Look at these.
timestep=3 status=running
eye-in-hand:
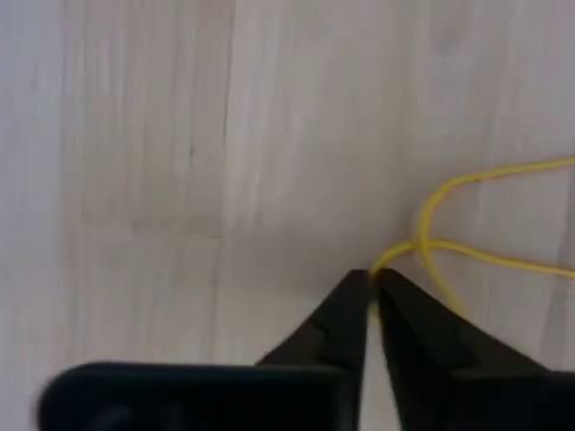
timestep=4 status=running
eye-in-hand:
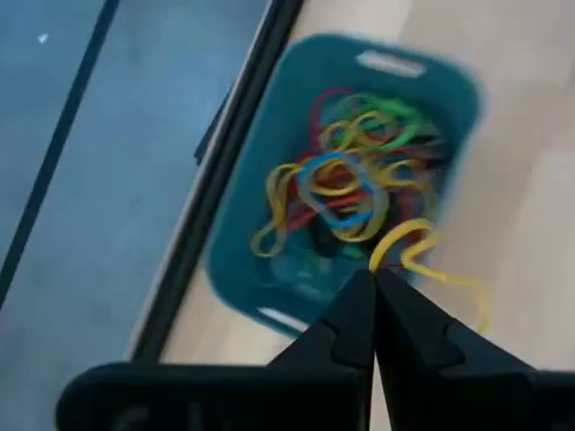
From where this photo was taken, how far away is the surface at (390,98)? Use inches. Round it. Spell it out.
twelve inches
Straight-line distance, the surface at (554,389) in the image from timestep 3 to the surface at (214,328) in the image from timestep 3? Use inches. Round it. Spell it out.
three inches
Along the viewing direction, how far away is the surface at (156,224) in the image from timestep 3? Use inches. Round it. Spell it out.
four inches
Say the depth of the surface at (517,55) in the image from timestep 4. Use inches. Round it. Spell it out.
twelve inches
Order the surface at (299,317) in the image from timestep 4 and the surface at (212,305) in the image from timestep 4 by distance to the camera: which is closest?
the surface at (299,317) in the image from timestep 4
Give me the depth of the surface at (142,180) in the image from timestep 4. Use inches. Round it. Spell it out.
fifty-seven inches
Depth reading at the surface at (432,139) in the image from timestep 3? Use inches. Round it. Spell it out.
four inches
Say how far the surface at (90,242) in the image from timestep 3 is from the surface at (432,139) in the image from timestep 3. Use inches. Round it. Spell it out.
four inches
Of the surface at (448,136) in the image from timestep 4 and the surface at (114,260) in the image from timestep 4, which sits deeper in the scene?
the surface at (114,260) in the image from timestep 4
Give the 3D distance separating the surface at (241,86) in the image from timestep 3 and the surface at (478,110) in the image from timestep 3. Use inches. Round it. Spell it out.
two inches
